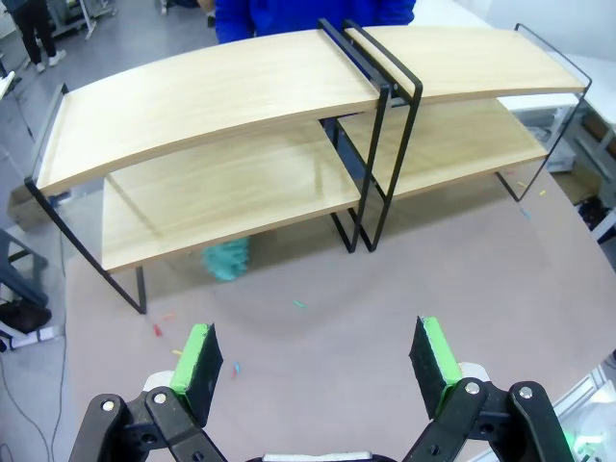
Less than 20cm from the camera: is that where point x=526, y=410 is? -> yes
What's the distance to point x=235, y=290 from the camera position? Use a full sentence. -> In this image, the depth of point x=235, y=290 is roughly 61cm.
Tell me the distance from the camera to point x=115, y=141. Use a full sentence. -> In this image, the depth of point x=115, y=141 is roughly 33cm.
What distance is point x=364, y=449 from the camera at? Use a full sentence. -> The estimated depth of point x=364, y=449 from the camera is 47cm.
Let me know whether point x=463, y=118 is farther from the camera than 100cm. -> no
